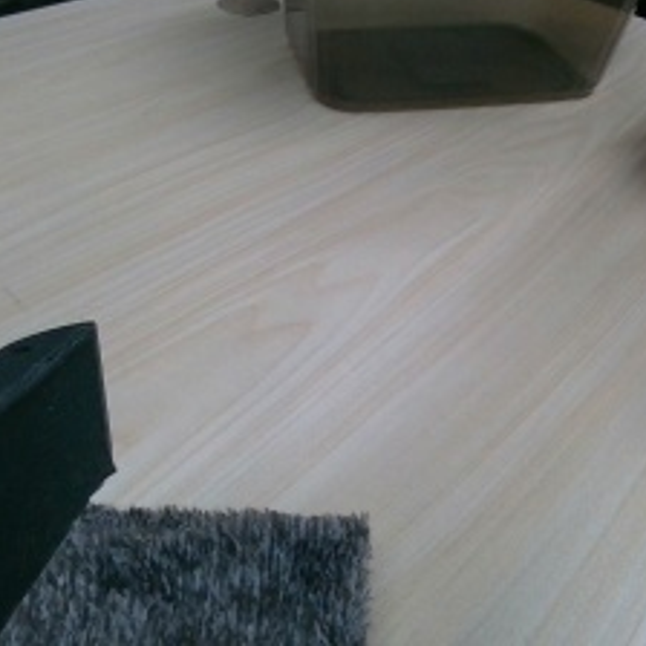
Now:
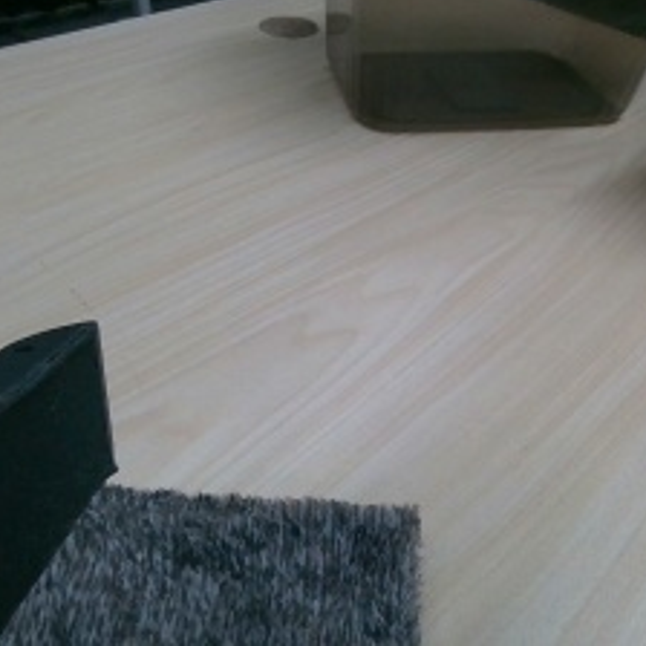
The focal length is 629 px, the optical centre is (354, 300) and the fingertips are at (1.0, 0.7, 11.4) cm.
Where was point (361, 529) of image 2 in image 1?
[302, 543]
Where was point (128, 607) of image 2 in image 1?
[44, 639]
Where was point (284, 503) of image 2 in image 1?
[222, 515]
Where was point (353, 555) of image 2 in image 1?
[293, 572]
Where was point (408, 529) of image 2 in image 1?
[354, 541]
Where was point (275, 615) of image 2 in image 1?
[205, 642]
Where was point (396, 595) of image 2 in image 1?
[341, 614]
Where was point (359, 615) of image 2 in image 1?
[300, 638]
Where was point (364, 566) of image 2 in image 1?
[307, 583]
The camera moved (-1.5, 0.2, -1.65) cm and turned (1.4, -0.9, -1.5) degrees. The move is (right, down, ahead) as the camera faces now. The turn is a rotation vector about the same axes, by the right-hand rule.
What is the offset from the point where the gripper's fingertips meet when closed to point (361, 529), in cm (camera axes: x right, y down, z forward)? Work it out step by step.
Match in image 1: (302, 543)
Lens distortion: small
Without the rotation = (302, 543) rotated by (-1.4, 0.9, 1.5) degrees = (305, 559)
Disparity in x = 305 - 361 = -56 px
Pixels from centre = 305 - 354 = -49 px
Depth = (focal length · move right - pixels from centre · move ahead) / disparity = (629 · (-1.5) - (-49) · (-1.65)) / (-56) = (-943.5 - 80.85) / (-56) = -1024.35 / (-56) = 18.3 cm
Right of the camera = (x - centre x) · depth / focal length = (361 - 354) · 18.3 / 629 = 0.2 cm
Down from the camera = (y - centre y) · depth / focal length = (529 - 300) · 18.3 / 629 = 6.7 cm
From the fingertips = (right, down, depth) - fingertips = (0.2, 6.7, 18.3) - (1.0, 0.7, 11.4) = (-0.8, 6.0, 6.9) cm
Between the fingers? no
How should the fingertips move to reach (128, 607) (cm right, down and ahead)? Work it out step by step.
Match in image 1: (44, 639)
Lens distortion: small
Without the rotation = (44, 639) rotated by (-1.4, 0.9, 1.5) degrees = (43, 648)
Disparity in x = 43 - 128 = -85 px
Pixels from centre = 43 - 354 = -311 px
Depth = (focal length · move right - pixels from centre · move ahead) / disparity = (629 · (-1.5) - (-311) · (-1.65)) / (-85) = (-943.5 - 513.15) / (-85) = -1456.65 / (-85) = 17.1 cm
Right of the camera = (x - centre x) · depth / focal length = (128 - 354) · 17.1 / 629 = -6.1 cm
Down from the camera = (y - centre y) · depth / focal length = (607 - 300) · 17.1 / 629 = 8.3 cm
From the fingertips = (right, down, depth) - fingertips = (-6.1, 8.3, 17.1) - (1.0, 0.7, 11.4) = (-7.1, 7.6, 5.7) cm
Between the fingers? no
